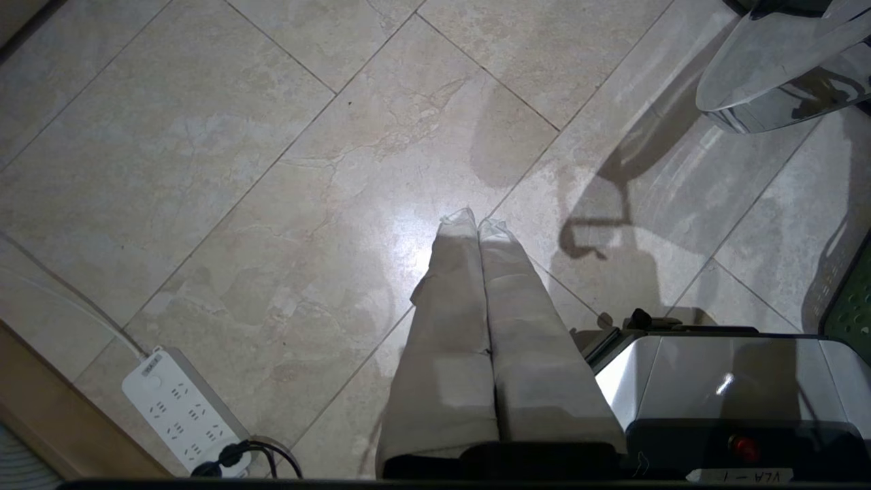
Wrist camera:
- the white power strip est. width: 11cm
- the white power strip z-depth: 70cm
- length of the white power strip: 19cm
